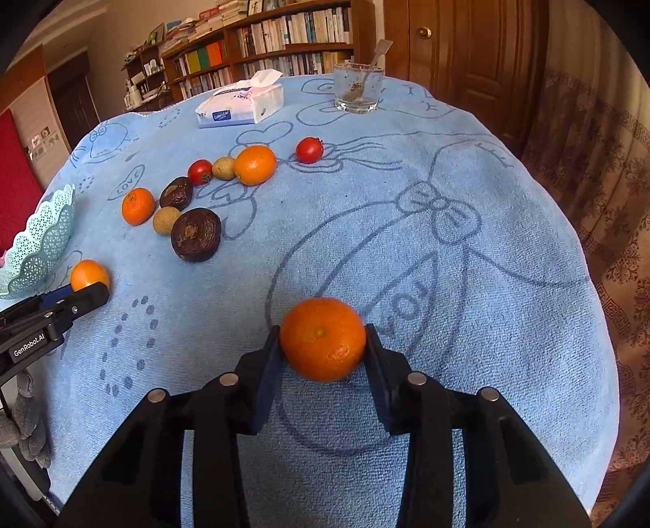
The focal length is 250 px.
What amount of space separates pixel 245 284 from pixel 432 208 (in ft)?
0.479

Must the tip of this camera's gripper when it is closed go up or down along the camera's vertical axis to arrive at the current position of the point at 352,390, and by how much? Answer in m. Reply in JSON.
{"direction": "down", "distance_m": 0.022}

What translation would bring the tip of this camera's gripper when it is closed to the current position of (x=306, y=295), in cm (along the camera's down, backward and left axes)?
(-2.0, -1.6, 1.1)

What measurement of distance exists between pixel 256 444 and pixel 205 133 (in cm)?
40.7

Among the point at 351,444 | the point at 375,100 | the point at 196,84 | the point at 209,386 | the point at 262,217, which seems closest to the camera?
the point at 209,386

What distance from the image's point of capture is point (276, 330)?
0.113 meters

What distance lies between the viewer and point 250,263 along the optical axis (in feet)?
0.535

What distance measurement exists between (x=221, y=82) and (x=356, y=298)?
6.148 feet

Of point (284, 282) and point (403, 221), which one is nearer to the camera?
point (284, 282)

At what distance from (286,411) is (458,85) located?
1.406 meters

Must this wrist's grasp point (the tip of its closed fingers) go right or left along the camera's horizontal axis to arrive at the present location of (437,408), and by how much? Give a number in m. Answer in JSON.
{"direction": "right", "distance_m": 0.033}

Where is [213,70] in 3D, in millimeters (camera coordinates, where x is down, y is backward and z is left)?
(-1383, -1214, 764)

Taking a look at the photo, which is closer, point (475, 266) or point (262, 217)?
point (475, 266)

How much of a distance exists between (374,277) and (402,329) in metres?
0.037

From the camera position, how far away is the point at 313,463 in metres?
0.086

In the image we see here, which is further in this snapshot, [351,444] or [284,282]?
[284,282]

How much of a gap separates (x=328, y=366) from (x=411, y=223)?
0.122 meters

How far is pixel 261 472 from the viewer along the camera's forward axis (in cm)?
8.3

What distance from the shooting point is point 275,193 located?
20.7 centimetres

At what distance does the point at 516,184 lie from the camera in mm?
159

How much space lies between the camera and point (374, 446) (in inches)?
3.53

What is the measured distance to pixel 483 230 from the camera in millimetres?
149

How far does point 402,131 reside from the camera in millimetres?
267

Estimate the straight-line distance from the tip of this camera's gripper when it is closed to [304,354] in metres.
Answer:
0.033

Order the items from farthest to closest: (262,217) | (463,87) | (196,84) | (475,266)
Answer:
(196,84), (463,87), (262,217), (475,266)

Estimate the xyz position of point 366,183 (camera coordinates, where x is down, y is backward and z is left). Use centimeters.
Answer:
(-7.3, -20.7, -3.8)

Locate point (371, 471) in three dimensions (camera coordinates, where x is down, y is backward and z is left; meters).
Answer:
(0.090, -0.081, -0.021)
